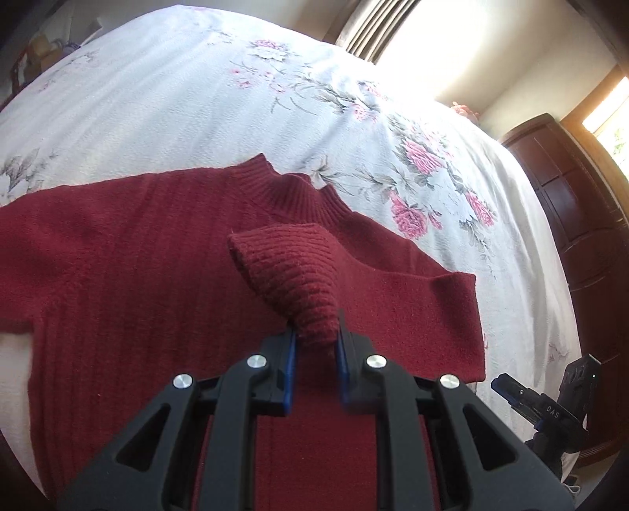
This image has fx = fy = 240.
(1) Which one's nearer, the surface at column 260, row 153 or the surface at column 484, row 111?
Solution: surface at column 260, row 153
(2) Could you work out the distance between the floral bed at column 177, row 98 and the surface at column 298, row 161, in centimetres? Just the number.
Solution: 25.0
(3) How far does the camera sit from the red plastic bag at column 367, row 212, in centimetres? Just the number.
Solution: Not in frame
